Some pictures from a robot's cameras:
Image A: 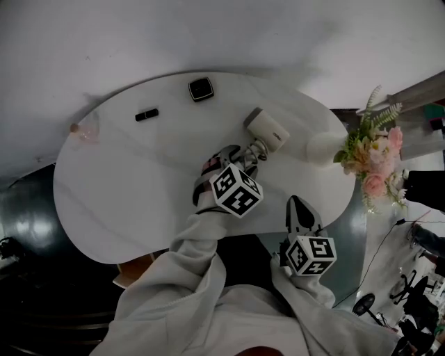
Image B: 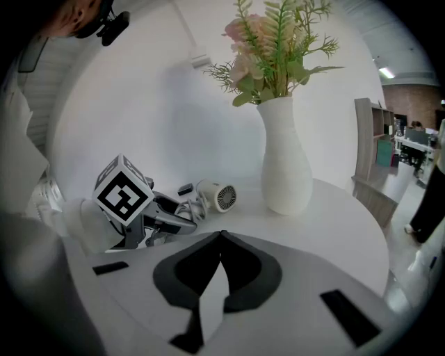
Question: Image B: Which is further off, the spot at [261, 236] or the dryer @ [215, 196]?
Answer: the dryer @ [215, 196]

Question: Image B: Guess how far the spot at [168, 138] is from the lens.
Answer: 0.456 m

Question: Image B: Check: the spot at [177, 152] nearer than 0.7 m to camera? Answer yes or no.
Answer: yes

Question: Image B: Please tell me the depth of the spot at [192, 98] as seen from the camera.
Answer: 0.390 m

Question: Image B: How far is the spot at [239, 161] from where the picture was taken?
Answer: 0.496 m

